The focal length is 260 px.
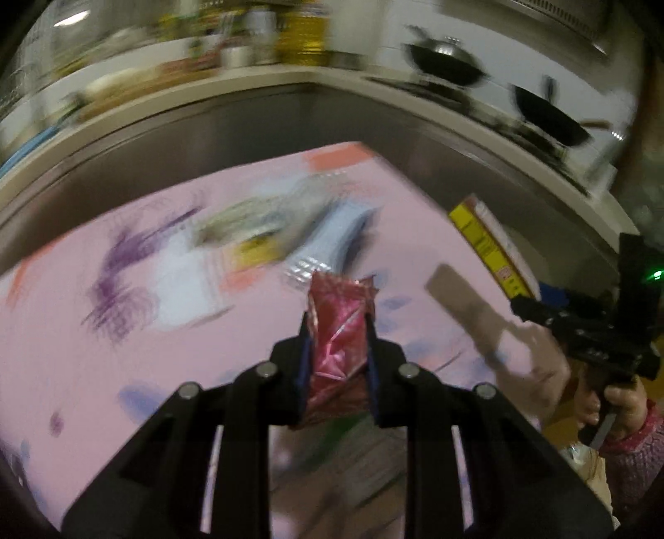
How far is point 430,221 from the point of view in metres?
0.372

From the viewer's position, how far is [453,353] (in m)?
0.242

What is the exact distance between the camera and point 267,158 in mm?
769

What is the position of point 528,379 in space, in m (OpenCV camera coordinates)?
(0.241, 0.146, 0.229)

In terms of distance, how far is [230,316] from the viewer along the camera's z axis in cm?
22.7

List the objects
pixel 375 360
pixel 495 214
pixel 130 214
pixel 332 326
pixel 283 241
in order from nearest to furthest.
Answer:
pixel 375 360
pixel 332 326
pixel 283 241
pixel 130 214
pixel 495 214

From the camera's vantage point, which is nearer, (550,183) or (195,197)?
(195,197)

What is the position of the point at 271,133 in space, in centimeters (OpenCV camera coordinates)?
(-20.6, -41.0, 72.0)

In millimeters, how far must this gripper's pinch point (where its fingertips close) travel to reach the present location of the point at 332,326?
14

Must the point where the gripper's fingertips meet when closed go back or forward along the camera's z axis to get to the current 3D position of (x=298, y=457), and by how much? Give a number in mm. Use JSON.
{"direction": "forward", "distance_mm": 29}

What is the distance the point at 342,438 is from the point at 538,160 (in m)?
0.714

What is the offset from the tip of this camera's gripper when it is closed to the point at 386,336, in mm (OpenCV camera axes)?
(50, 37, 113)

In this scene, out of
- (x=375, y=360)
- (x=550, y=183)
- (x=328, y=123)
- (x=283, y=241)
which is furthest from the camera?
(x=328, y=123)

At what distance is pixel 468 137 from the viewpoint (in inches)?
20.42

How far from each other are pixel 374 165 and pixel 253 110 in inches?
17.01

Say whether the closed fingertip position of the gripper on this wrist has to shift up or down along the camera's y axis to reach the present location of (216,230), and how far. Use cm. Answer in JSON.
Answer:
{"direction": "up", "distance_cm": 7.1}

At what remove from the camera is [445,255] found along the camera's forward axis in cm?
33.2

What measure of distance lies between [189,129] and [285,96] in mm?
331

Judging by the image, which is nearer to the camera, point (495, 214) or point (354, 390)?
point (354, 390)

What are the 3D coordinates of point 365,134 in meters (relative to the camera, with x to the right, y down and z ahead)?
(0.088, -0.388, 0.703)

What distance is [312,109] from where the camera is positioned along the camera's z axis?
2.478 feet

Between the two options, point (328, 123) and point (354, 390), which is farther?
point (328, 123)

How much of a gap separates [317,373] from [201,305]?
0.560ft

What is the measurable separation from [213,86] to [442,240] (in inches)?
23.91

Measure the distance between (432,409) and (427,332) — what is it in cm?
20.7

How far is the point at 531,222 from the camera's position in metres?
0.519

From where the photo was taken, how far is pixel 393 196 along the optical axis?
398mm
